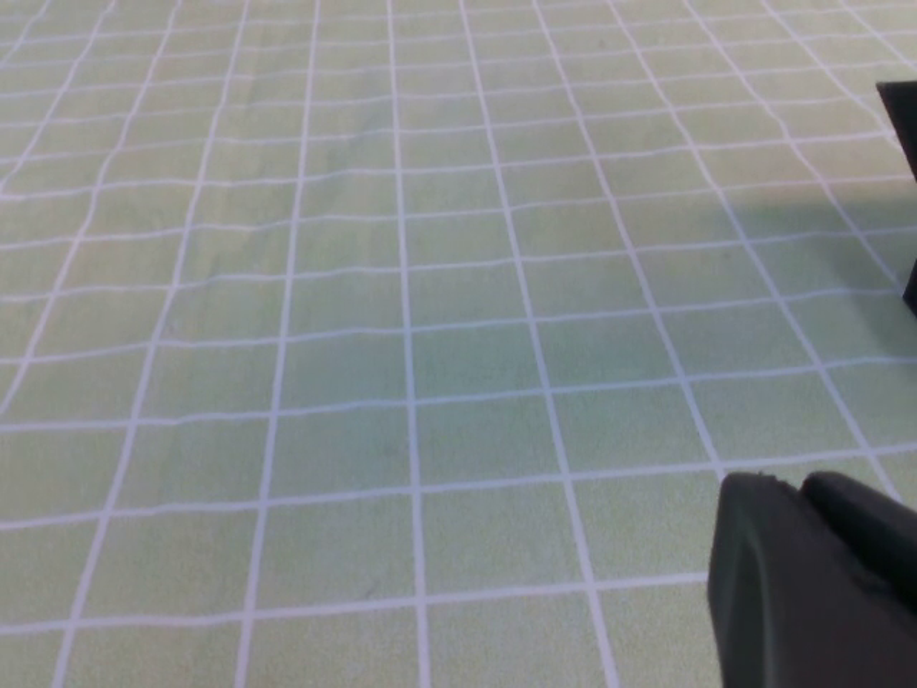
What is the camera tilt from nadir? 48°
